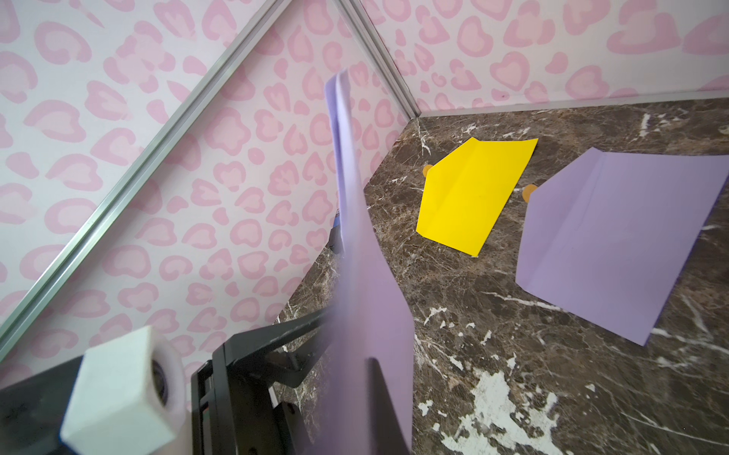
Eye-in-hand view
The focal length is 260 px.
[request] What's the depth to the spot at pixel x=480, y=336 (centimeters)? No need to be exact.
[reply] about 34 cm
[request] What's the depth to the spot at pixel x=579, y=430 (centimeters)? No need to be exact.
[reply] about 25 cm
[request] Between the spot at pixel x=480, y=336 and the spot at pixel x=510, y=282, how far is it (centimeters)? No need to be exact.
[reply] about 8 cm
[request] What is the depth value of the spot at pixel x=84, y=200 (centimeters)? No need to be exact.
[reply] about 45 cm
